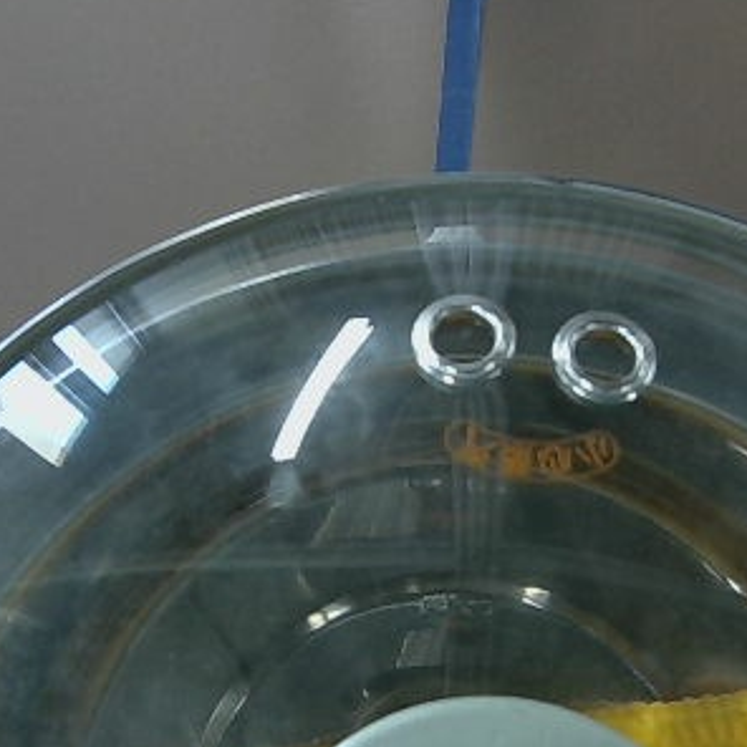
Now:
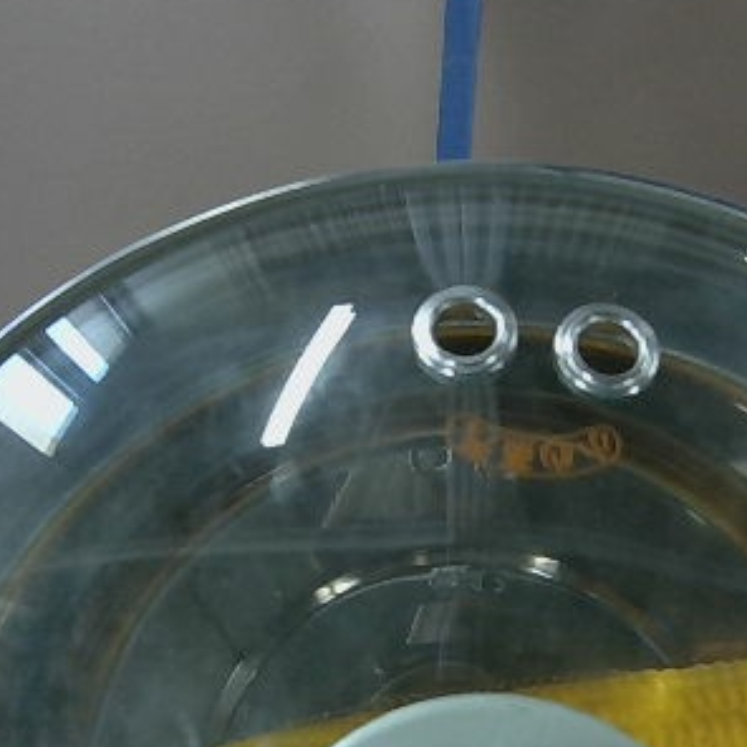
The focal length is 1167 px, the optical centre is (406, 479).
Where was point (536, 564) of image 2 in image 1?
[527, 594]
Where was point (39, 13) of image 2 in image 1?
[42, 37]
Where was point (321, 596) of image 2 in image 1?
[314, 623]
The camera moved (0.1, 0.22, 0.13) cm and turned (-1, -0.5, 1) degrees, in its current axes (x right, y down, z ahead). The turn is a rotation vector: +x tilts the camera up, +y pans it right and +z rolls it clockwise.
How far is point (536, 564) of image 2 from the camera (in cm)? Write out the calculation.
Same point in image 1: (527, 594)
Lens distortion: small
Corrected for the turn = (527, 594) rotated by (1, 0.5, -1) degrees = (539, 571)
Parallax in y = 571 − 564 = 7 px, too small to triangulate
Estimated depth ≈ 27.0 cm
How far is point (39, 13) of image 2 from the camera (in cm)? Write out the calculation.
Same point in image 1: (42, 37)
Lens distortion: small
Corrected for the turn = (42, 37) rotated by (1, 0.5, -1) degrees = (43, 21)
Parallax in y = 21 − 13 = 8 px, too small to triangulate
Estimated depth ≈ 35.2 cm
